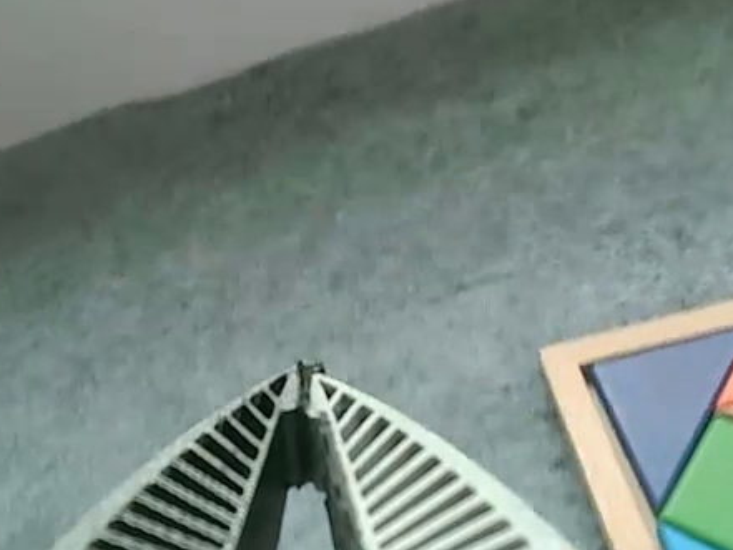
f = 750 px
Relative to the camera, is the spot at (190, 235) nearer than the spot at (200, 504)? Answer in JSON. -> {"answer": false}
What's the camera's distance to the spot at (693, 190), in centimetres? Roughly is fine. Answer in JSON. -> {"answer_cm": 28}
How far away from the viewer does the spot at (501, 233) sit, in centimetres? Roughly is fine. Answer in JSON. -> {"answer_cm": 29}
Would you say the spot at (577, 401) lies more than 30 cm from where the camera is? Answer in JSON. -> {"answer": false}
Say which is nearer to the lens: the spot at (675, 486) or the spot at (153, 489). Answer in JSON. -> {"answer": "spot at (153, 489)"}
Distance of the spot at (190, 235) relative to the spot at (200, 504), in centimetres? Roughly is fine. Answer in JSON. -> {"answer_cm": 26}
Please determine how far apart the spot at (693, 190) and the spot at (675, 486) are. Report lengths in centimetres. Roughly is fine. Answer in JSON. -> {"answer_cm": 13}
